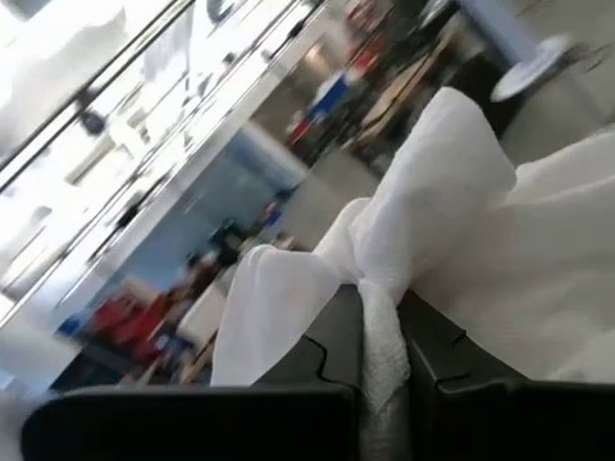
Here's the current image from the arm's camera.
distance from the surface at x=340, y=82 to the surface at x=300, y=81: 0.4m.
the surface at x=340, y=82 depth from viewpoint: 4.4m.
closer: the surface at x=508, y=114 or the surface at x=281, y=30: The surface at x=508, y=114.
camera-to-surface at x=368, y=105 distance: 4.4m.
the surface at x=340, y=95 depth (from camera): 4.4m.
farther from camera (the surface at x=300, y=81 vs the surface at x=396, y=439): The surface at x=300, y=81.
